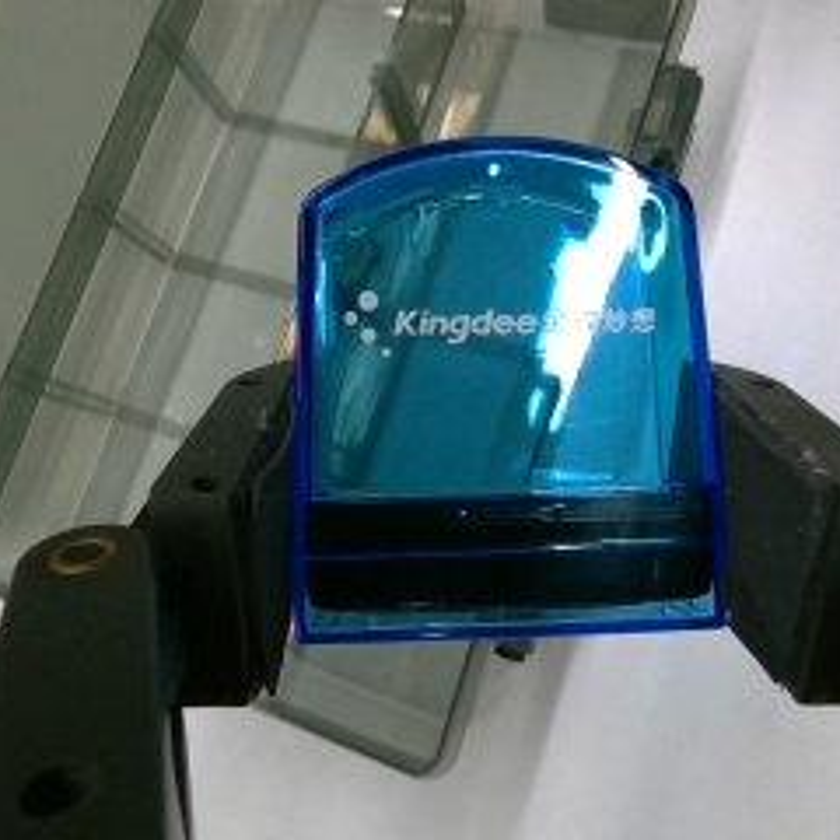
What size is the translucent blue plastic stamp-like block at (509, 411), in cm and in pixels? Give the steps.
Actual span ≈ 5.4 cm
Edge pixels: (509, 141), (509, 635)
Span in the image = 635 − 141 = 494 px
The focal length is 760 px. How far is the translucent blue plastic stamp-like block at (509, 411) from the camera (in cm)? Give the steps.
Depth = focal length × actual span / span in the image = 760 × 5.4 / 494 = 8.3 cm
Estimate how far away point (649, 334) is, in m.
0.085
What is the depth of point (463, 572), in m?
0.080
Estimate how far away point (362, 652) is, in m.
0.196
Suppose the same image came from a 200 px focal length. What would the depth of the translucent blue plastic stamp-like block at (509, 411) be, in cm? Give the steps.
Depth = focal length × actual span / span in the image = 200 × 5.4 / 494 = 2.2 cm
